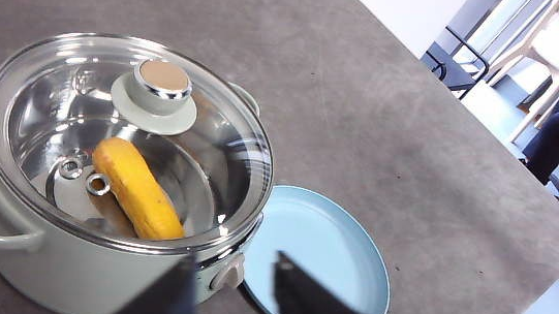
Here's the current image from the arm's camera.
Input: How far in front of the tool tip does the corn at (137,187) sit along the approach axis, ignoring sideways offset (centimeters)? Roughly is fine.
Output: roughly 26 cm
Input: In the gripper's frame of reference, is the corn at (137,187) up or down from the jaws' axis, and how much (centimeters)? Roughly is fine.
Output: down 8 cm
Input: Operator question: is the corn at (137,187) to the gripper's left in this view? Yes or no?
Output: yes
